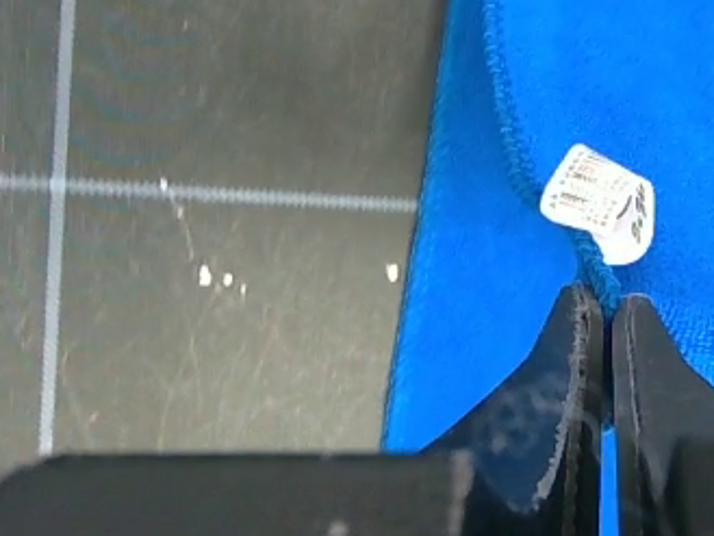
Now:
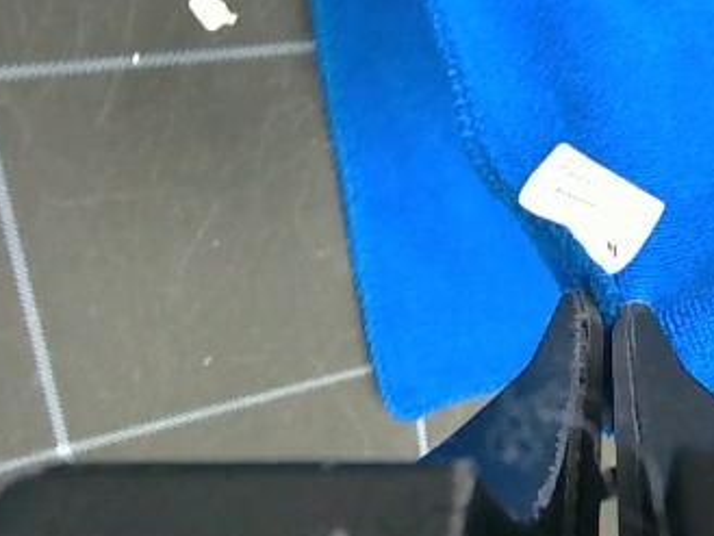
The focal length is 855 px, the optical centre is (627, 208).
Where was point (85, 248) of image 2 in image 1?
out of view
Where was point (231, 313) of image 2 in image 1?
out of view
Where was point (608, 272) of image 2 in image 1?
moved
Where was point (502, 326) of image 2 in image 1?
out of view
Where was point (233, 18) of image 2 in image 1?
hidden
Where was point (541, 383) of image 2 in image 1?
on the gripper
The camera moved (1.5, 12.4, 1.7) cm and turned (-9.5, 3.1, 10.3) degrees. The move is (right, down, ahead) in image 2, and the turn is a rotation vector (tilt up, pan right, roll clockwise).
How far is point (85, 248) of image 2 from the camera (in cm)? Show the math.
Match in image 1: out of view, so can't triangulate
Depth ≈ 23.7 cm
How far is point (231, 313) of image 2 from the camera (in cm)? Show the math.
Match in image 1: out of view, so can't triangulate
Depth ≈ 26.2 cm
